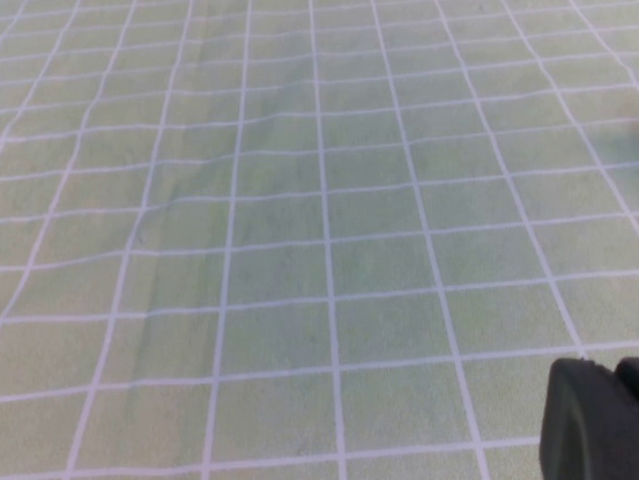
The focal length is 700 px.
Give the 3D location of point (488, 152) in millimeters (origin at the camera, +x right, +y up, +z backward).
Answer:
(104, 54, -430)

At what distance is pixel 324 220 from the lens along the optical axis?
39.0 centimetres

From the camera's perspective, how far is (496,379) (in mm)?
296

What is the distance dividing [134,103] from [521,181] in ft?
0.89

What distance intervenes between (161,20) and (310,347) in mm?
399

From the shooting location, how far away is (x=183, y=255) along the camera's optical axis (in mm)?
374

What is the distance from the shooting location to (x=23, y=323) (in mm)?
342

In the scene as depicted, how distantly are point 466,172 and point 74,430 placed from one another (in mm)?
255

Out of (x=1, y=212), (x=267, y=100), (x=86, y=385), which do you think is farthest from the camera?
(x=267, y=100)

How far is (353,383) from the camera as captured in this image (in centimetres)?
30.1

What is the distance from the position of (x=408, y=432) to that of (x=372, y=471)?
0.91 inches

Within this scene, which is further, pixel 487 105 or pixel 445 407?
pixel 487 105

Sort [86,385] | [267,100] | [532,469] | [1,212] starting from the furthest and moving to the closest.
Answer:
[267,100] → [1,212] → [86,385] → [532,469]

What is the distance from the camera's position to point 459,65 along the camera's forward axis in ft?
1.72

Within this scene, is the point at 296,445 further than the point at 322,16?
No

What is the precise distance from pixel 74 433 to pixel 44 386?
0.03 m

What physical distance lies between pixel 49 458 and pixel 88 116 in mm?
274

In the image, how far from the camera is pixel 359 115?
0.48 m

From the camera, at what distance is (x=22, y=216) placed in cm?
40.6

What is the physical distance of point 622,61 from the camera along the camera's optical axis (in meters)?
0.51

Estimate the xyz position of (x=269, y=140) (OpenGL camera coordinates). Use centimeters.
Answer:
(-3.2, 6.5, -45.8)

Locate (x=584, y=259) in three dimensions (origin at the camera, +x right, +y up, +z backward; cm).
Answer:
(13.2, -1.0, -34.8)

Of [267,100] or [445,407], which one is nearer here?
[445,407]
